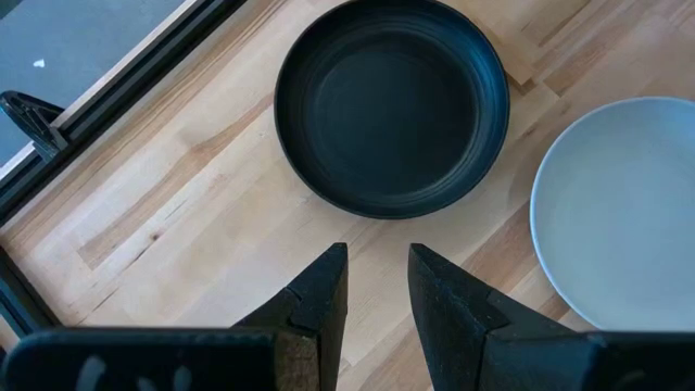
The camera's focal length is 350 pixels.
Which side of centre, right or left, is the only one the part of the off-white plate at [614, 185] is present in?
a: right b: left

a

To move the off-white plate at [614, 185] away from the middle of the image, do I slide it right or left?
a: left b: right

b

